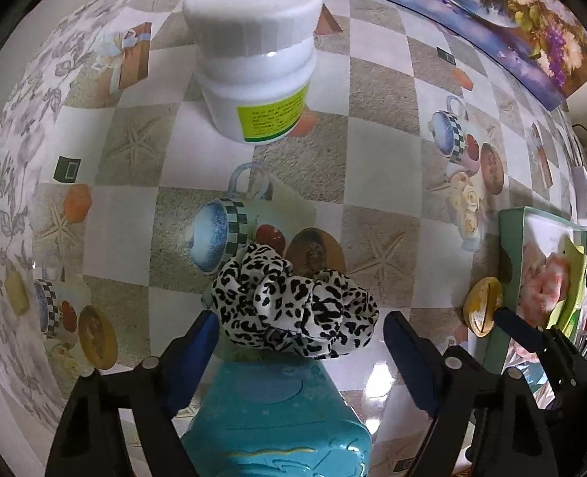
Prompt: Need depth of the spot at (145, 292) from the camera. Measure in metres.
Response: Close to 0.137 metres.

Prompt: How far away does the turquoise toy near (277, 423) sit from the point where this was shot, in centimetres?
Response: That's 7.2 centimetres.

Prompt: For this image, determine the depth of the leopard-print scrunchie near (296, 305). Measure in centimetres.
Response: 11.1 centimetres, roughly.

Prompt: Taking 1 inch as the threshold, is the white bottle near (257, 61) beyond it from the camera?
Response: yes

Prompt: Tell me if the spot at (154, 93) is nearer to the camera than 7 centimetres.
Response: no

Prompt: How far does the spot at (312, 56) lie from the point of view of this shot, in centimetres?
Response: That's 8.5 centimetres.

